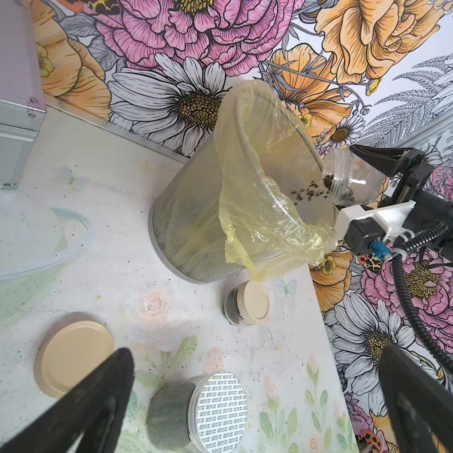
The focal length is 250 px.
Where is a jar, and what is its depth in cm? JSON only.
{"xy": [198, 409], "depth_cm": 29.7}
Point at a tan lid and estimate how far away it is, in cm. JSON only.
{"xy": [80, 346], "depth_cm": 31.8}
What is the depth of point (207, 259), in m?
0.436
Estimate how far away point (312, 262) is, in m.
0.328
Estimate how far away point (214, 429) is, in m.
0.301
